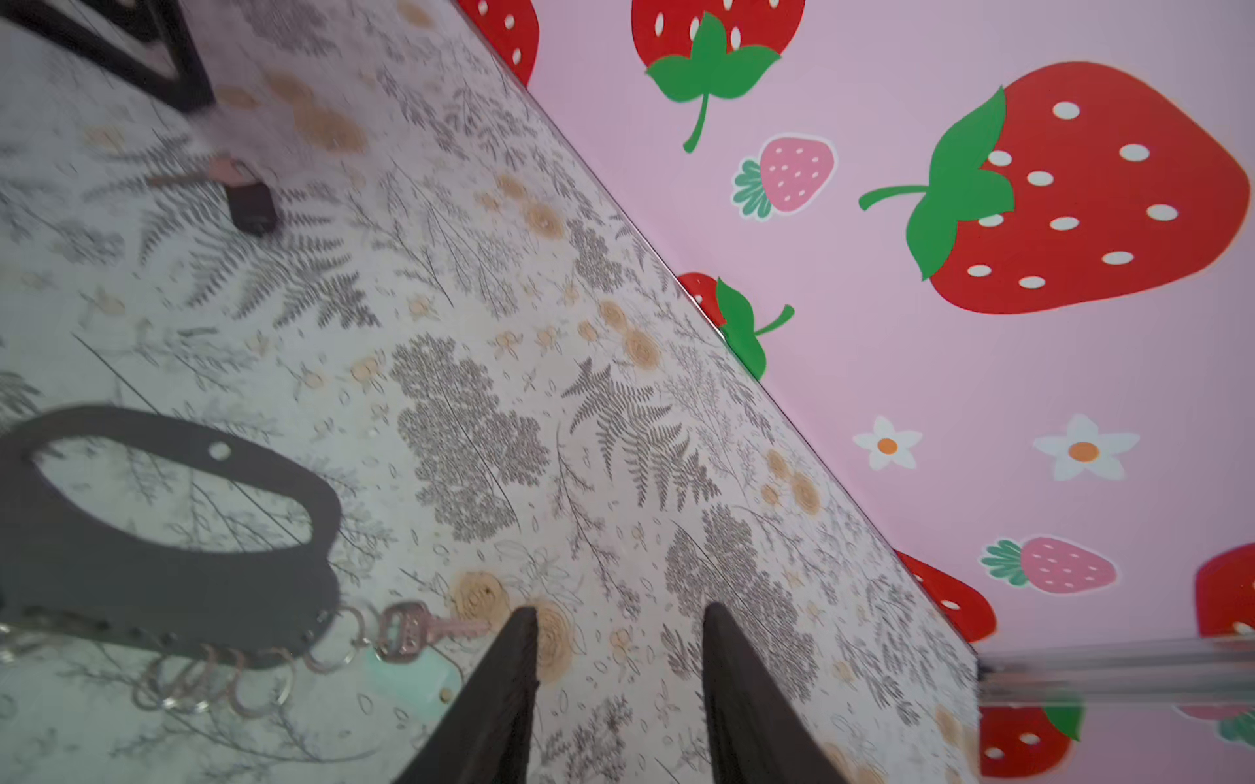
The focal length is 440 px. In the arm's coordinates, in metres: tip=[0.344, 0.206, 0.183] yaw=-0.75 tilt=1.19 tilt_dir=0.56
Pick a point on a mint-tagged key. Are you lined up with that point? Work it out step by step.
Mint-tagged key: pixel (401, 631)
Where the gripper would land if it went straight down: (423, 690)
Error right in the image ≈ -0.017 m
Error up in the image ≈ 0.023 m
Image right, in the arm's axes = (cos(yaw), sin(yaw)) = (cos(-0.75), sin(-0.75)) = (0.732, -0.682)
Image up, in the arm's axes = (-sin(yaw), cos(yaw)) = (0.682, 0.732)
Move = error right · image right + error up · image up = -0.017 · (0.732, -0.682) + 0.023 · (0.682, 0.732) = (0.003, 0.028) m
Goal = tip + move = (0.344, 0.206) + (0.003, 0.028) = (0.347, 0.234) m
Distance to move = √(0.003² + 0.028²) = 0.028 m
Lined up (within 0.02 m)? 0.028 ≥ 0.02, so no
